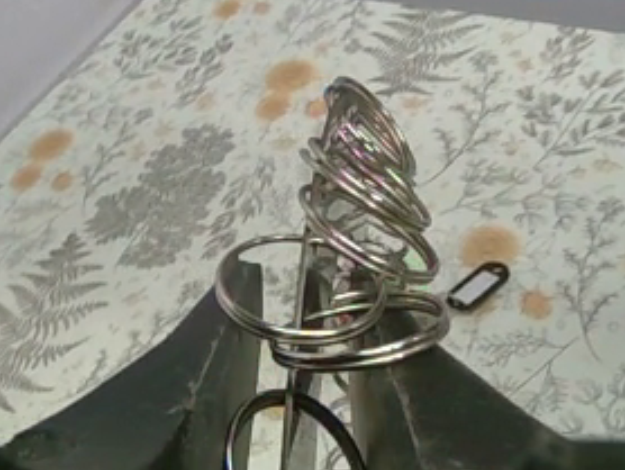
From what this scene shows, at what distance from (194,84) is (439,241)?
300mm

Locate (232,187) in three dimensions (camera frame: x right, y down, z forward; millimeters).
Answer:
(-62, -38, 682)

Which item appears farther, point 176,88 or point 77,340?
point 176,88

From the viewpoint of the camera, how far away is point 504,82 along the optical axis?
2.270 ft

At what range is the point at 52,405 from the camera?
1.915ft

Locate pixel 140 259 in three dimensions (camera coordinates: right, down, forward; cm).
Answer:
(-12.8, 1.7, 65.4)

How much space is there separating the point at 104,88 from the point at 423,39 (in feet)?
0.982

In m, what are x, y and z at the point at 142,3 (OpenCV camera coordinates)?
(-0.177, -0.242, 0.897)

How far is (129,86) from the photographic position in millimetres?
805

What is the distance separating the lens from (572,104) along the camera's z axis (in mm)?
659

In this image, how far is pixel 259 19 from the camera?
830mm

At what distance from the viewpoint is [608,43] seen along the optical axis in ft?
2.280

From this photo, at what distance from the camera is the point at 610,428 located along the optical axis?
488 mm

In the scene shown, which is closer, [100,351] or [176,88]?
[100,351]

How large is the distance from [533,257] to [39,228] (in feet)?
1.269

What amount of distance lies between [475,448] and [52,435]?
38 millimetres

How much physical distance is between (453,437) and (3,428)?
0.555m

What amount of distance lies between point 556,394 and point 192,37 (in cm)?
50.1

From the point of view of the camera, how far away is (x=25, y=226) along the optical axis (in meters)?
0.709

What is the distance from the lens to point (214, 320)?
0.383 feet
